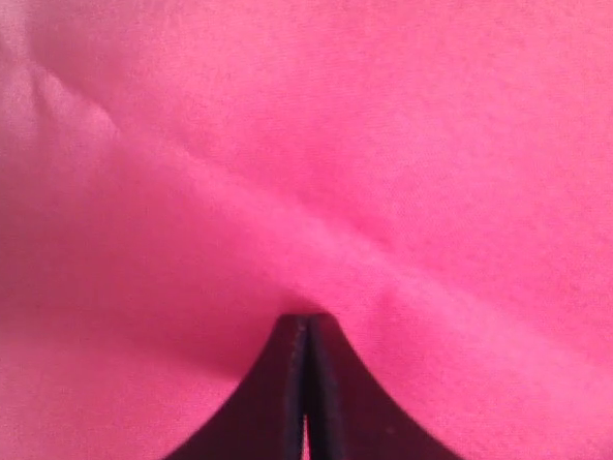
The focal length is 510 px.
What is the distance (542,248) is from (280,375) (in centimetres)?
6.4

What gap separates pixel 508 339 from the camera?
11.6 cm

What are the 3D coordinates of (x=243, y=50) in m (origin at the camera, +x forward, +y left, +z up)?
(0.114, 0.014, 0.040)

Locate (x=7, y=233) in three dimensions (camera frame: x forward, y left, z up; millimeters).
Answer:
(124, 72, -1)

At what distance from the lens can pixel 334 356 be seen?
96 mm

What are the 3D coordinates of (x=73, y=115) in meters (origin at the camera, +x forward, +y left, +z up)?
(0.119, 0.055, 0.027)

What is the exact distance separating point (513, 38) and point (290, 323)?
0.253ft

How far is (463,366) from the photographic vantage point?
118 mm

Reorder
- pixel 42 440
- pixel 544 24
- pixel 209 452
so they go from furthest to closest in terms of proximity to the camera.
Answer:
pixel 42 440 → pixel 544 24 → pixel 209 452

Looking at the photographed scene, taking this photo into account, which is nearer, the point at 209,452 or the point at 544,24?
the point at 209,452

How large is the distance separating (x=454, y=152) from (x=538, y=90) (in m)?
0.021

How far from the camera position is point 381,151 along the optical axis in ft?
0.373

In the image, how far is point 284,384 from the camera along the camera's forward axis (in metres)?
0.086

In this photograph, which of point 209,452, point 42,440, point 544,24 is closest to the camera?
point 209,452

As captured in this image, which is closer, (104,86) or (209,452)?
(209,452)

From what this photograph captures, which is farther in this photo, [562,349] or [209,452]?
[562,349]

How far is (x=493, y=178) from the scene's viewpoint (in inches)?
4.40

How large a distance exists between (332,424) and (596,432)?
0.252 ft

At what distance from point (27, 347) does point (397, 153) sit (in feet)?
0.332

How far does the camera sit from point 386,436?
0.072m

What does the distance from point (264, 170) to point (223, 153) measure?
1.0cm

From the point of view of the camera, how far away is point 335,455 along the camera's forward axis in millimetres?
67

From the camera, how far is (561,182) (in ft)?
0.361
